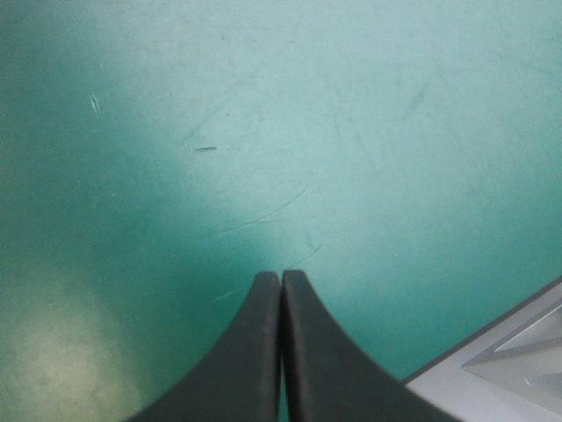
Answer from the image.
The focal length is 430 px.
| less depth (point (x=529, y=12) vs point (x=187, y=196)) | Point (x=187, y=196) |
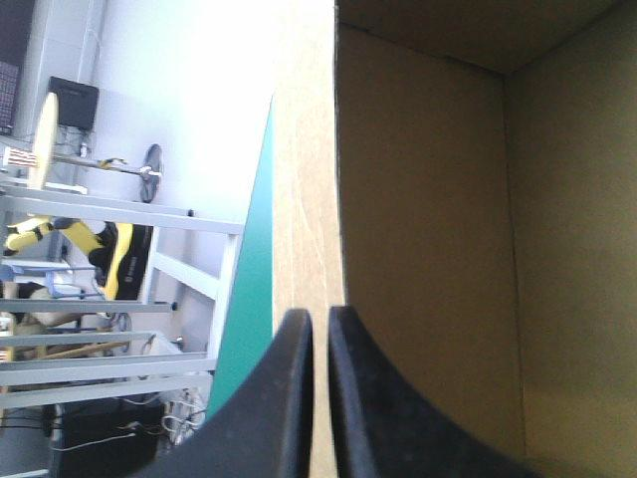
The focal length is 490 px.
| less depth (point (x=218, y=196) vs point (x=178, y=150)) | Point (x=218, y=196) |
